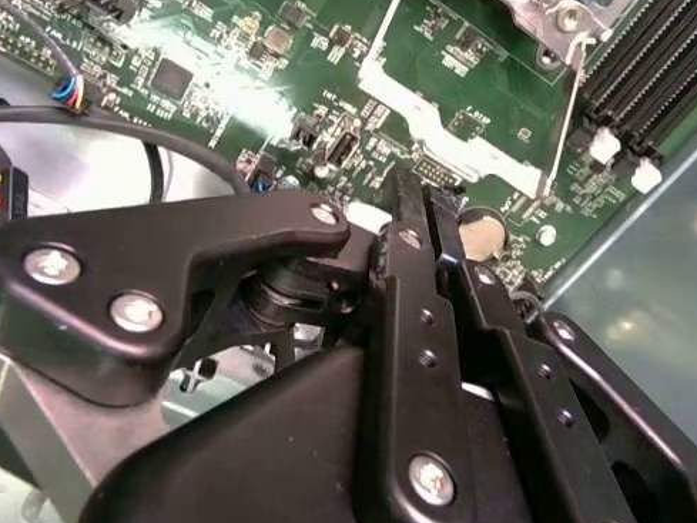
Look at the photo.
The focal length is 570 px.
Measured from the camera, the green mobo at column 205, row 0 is 17.2 centimetres away.
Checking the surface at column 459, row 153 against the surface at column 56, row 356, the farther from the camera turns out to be the surface at column 459, row 153.
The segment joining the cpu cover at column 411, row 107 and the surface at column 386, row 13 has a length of 3.2 centimetres.
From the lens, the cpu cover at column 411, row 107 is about 19.0 centimetres away.
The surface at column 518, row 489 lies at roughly 7.8 centimetres from the camera.
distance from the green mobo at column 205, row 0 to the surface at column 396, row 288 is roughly 12.4 centimetres
